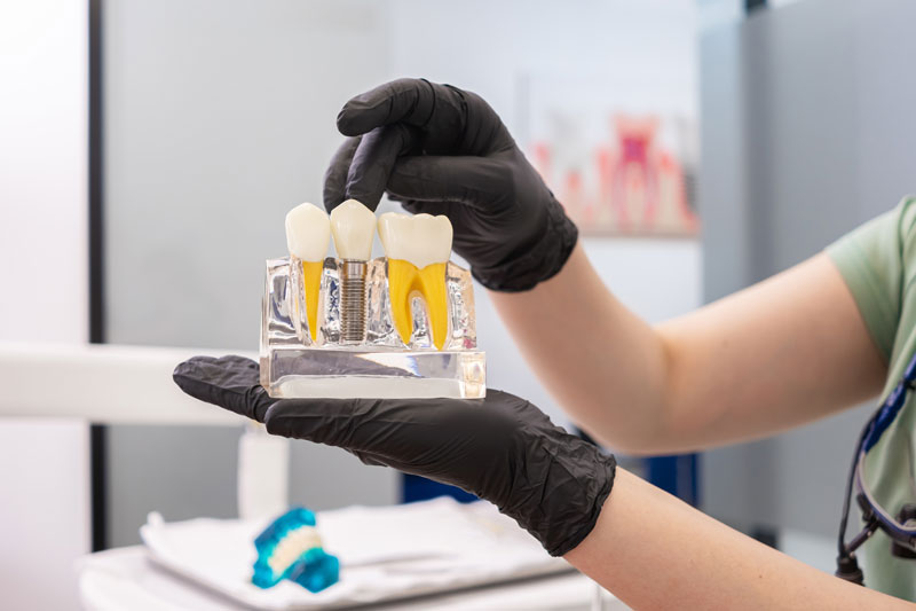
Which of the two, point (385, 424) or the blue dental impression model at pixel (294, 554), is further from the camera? the blue dental impression model at pixel (294, 554)
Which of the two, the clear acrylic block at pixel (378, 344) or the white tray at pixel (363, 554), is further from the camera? the white tray
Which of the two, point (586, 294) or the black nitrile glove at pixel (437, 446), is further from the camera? point (586, 294)
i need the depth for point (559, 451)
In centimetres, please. ~58.6 cm
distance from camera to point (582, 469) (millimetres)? ~584 mm
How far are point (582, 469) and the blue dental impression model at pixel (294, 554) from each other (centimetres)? ~23.4 cm
